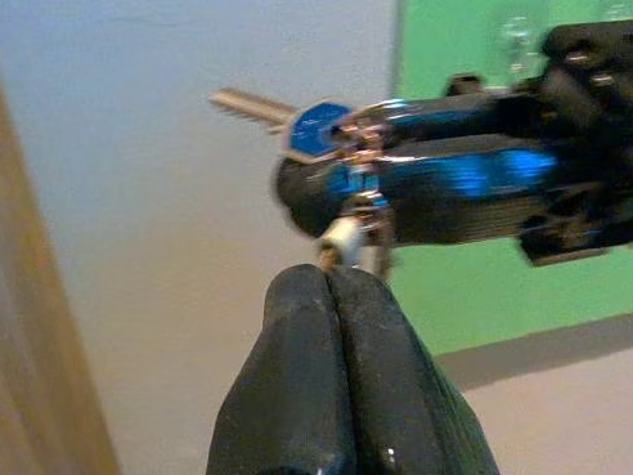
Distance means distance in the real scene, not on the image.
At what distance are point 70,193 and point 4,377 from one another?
1.225 ft

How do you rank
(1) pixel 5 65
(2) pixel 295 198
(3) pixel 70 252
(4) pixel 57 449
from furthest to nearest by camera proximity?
(4) pixel 57 449
(3) pixel 70 252
(1) pixel 5 65
(2) pixel 295 198

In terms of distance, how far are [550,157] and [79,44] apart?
32.1cm

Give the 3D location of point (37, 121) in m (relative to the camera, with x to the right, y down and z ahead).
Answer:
(-0.195, -0.081, 0.356)

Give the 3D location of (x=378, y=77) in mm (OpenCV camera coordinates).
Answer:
(47, -121, 404)

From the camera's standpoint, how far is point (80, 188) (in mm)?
386

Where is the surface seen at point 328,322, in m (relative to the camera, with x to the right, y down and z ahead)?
(0.002, 0.012, 0.074)

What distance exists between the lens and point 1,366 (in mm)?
616

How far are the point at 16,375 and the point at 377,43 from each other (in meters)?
0.574

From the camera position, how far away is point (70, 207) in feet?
1.283

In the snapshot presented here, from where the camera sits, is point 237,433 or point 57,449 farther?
point 57,449

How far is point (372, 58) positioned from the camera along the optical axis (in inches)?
15.62

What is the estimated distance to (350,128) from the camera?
0.409 ft

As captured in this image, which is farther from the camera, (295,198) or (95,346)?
(95,346)

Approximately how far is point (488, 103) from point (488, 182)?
26 mm

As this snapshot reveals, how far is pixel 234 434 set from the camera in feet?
0.205

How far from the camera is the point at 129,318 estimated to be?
1.476ft

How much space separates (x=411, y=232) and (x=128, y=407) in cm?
45.4

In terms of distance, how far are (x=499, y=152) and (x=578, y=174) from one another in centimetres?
2.0

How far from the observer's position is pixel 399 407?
0.203 ft

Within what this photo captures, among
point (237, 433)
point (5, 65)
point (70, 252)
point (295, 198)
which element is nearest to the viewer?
point (237, 433)

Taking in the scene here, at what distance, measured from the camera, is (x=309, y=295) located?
0.079 m

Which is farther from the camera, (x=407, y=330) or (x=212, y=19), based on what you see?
(x=212, y=19)
